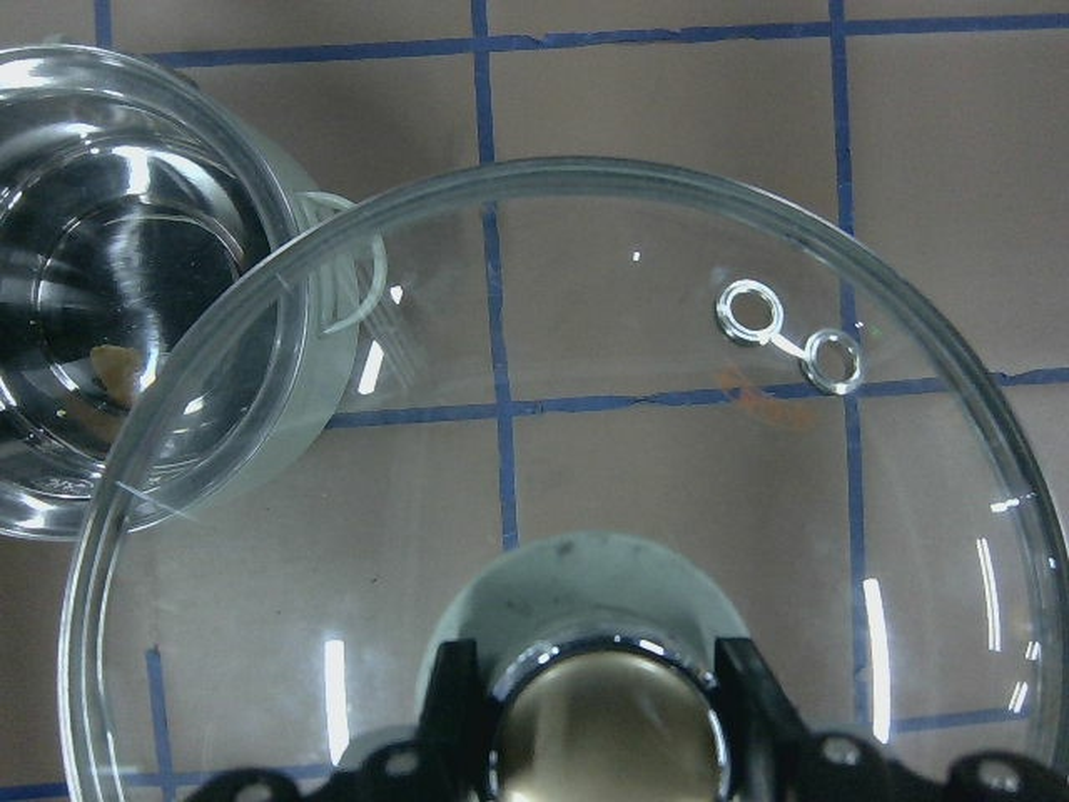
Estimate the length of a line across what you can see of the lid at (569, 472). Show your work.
True size ~ 22.4 cm
Endpoints: (101, 486), (1033, 459)
Size in pixels = sqrt((1033 - 101)**2 + (486 - 459)**2) = 932 px
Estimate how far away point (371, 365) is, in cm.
51.1
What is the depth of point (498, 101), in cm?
50.6
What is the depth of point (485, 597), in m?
0.15
